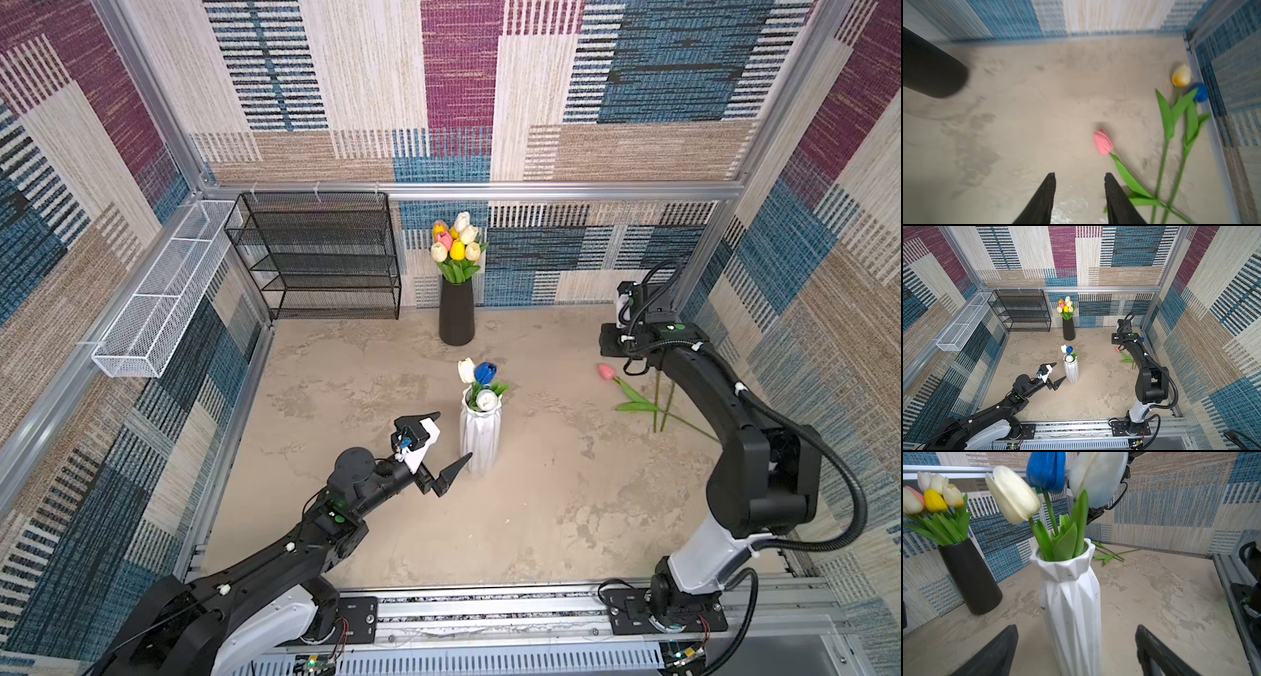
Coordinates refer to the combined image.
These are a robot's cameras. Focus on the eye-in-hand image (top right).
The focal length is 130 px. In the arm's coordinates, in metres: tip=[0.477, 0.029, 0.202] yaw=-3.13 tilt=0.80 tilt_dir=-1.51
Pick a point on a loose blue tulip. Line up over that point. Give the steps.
Loose blue tulip: at (1199, 94)
Where the gripper would land: (1082, 165)
Error right in the picture ≈ 0.242 m
Error up in the picture ≈ 0.129 m
Picture right, in the arm's axes = (cos(yaw), sin(yaw)) = (cos(-3.13), sin(-3.13)) = (-1.000, -0.012)
Picture up, in the arm's axes = (-sin(yaw), cos(yaw)) = (0.012, -1.000)
Move = error right × picture right + error up × picture up = 0.242 × (-1.000, -0.012) + 0.129 × (0.012, -1.000) = (-0.240, -0.132) m
New position = tip + move = (0.477, 0.029) + (-0.240, -0.132) = (0.237, -0.103) m
Length of the move = √((-0.240)² + (-0.132)²) = 0.274 m
Already lined up (within 0.02 m)? 0.274 ≥ 0.02, so no
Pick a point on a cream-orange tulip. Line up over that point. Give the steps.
Cream-orange tulip: at (1181, 75)
Where the gripper would land: (1082, 165)
Error right in the picture ≈ 0.216 m
Error up in the picture ≈ 0.172 m
Picture right, in the arm's axes = (cos(yaw), sin(yaw)) = (cos(-3.13), sin(-3.13)) = (-1.000, -0.012)
Picture up, in the arm's axes = (-sin(yaw), cos(yaw)) = (0.012, -1.000)
Move = error right × picture right + error up × picture up = 0.216 × (-1.000, -0.012) + 0.172 × (0.012, -1.000) = (-0.214, -0.175) m
New position = tip + move = (0.477, 0.029) + (-0.214, -0.175) = (0.263, -0.146) m
Length of the move = √((-0.214)² + (-0.175)²) = 0.276 m
Already lined up (within 0.02 m)? 0.276 ≥ 0.02, so no
